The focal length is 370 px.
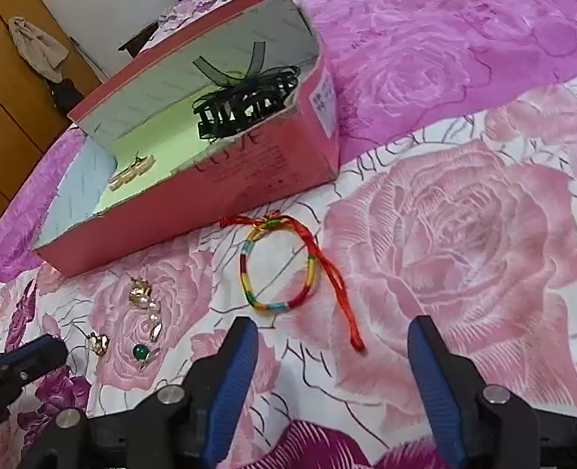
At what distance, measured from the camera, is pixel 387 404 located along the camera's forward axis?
0.110 m

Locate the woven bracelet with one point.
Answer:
(279, 266)

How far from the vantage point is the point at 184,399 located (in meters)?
0.076

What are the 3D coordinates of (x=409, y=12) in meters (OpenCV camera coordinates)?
(0.103, -0.200, 0.274)

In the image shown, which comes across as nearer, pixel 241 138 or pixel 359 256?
pixel 359 256

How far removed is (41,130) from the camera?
1788 millimetres

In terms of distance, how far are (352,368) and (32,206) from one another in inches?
23.86

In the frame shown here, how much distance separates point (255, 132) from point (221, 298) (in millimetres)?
84

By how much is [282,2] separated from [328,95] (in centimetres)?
12.0

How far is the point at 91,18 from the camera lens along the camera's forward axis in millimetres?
1867

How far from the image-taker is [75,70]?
6.554ft

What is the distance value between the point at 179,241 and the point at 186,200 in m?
0.036

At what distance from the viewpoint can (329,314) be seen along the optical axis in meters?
0.144

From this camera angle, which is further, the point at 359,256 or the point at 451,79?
the point at 451,79

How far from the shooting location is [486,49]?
7.55 inches

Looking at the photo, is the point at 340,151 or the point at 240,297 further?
the point at 340,151

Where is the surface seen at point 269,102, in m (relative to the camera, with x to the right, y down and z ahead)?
(-0.014, -0.084, 0.224)

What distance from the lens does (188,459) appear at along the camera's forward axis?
0.210 feet
